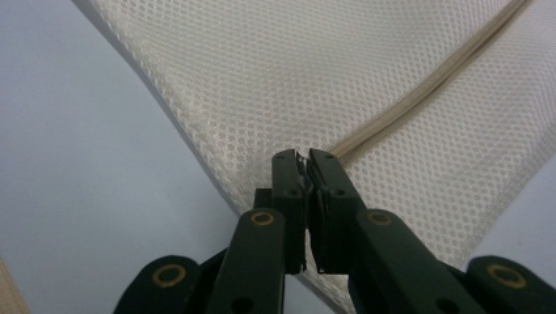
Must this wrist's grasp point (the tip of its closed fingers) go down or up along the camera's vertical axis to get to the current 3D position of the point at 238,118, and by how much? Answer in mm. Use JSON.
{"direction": "up", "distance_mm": 22}

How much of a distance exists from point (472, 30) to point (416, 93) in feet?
0.23

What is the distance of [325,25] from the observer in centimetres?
16.4

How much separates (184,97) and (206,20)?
0.05 m

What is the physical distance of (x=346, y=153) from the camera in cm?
11.9

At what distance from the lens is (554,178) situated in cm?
16.1

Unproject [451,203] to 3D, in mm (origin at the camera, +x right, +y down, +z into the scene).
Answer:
(73, 20, 119)

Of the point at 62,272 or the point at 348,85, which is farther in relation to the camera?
the point at 348,85

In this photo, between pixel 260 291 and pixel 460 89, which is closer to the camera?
pixel 260 291

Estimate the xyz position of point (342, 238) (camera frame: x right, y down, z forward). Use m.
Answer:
(0.017, 0.021, 0.073)

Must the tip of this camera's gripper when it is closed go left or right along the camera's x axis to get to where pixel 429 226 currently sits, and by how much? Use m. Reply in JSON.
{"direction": "right", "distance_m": 0.049}

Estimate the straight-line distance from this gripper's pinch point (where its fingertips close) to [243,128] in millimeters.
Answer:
28

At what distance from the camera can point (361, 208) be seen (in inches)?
2.89

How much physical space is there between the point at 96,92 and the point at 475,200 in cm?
18.0

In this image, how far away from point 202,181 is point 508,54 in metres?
0.20

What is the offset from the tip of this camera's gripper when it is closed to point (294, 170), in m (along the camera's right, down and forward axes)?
(-0.004, -0.002, -0.025)

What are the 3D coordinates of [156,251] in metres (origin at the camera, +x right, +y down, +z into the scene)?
(-0.047, 0.037, 0.111)

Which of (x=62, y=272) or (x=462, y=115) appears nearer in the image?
(x=62, y=272)

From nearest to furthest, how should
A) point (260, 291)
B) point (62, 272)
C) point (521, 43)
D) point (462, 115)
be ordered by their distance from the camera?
point (260, 291)
point (62, 272)
point (462, 115)
point (521, 43)

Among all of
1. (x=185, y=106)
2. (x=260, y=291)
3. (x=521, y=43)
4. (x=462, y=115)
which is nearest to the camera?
(x=260, y=291)

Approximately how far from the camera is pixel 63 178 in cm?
11.4

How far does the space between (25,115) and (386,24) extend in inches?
7.52

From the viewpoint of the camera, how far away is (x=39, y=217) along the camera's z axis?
0.11 meters

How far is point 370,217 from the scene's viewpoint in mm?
68

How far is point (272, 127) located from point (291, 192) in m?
0.04

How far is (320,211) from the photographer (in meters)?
0.08

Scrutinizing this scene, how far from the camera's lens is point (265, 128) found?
0.12 meters
